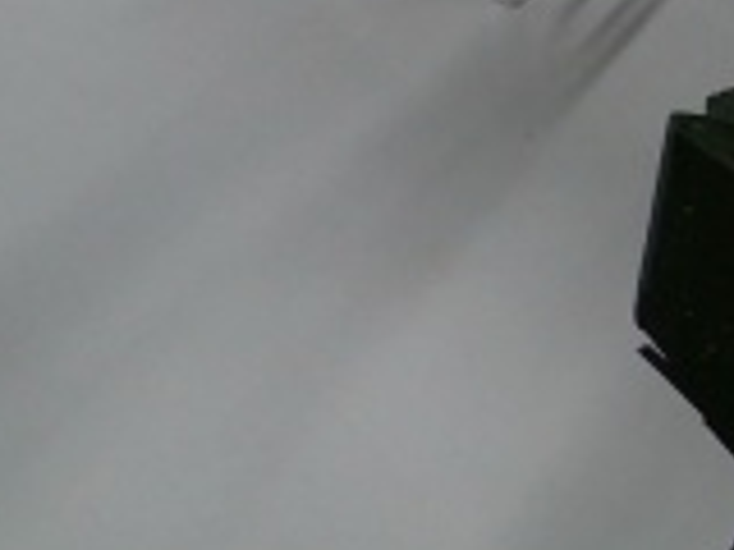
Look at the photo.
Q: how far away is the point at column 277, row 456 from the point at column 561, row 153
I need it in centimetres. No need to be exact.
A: 15 cm
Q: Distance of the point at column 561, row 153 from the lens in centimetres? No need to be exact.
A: 34 cm
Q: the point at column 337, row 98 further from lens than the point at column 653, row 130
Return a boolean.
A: false
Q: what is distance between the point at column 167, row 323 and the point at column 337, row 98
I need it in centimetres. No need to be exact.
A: 9 cm
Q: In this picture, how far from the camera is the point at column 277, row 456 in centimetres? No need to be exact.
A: 26 cm
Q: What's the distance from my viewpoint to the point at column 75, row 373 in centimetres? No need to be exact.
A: 24 cm
